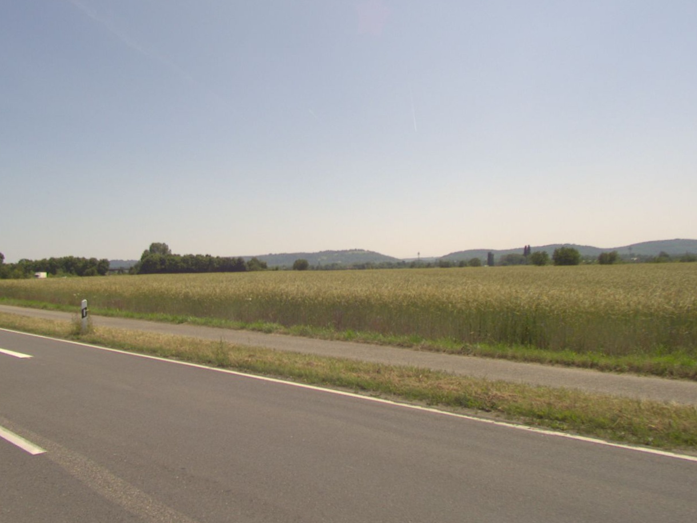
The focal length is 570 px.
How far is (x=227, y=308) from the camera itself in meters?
21.0

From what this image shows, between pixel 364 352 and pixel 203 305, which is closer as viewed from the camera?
pixel 364 352

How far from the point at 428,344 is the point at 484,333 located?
4.78ft

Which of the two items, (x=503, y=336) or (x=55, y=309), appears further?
(x=55, y=309)

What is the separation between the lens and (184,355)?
1104cm

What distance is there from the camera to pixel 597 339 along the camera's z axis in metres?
12.9

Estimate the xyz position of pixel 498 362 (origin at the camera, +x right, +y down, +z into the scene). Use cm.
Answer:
(282, 189, 1141)

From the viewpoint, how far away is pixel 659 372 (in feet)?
33.4

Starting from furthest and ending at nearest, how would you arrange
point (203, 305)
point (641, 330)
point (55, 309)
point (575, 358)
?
1. point (55, 309)
2. point (203, 305)
3. point (641, 330)
4. point (575, 358)

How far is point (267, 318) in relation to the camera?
63.2 feet

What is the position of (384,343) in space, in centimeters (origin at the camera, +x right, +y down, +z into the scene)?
(83, 191, 1382)

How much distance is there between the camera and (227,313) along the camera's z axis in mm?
20963

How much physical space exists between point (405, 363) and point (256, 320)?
31.4 feet

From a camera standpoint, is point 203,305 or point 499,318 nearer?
point 499,318

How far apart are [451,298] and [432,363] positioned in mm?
4394

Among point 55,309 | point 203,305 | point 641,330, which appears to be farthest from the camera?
point 55,309

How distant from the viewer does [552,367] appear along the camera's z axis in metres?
11.0

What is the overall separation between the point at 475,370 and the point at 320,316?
8.03 m

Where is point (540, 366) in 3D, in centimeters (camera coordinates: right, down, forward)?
(351, 191, 1118)

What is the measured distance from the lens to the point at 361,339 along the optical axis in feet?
47.4

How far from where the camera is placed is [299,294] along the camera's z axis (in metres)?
19.1

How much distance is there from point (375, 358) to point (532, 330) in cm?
424

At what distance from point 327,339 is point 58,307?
19.4 meters
